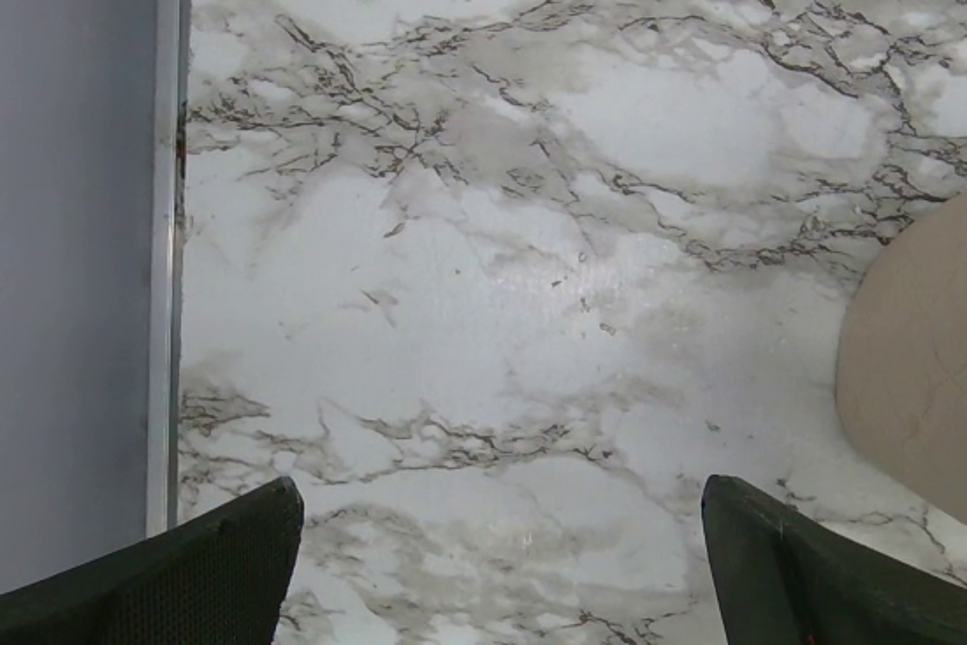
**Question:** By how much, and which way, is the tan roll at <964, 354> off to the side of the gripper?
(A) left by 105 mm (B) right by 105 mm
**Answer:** (B)

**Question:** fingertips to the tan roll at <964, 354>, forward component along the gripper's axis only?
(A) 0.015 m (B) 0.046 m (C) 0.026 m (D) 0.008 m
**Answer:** (C)

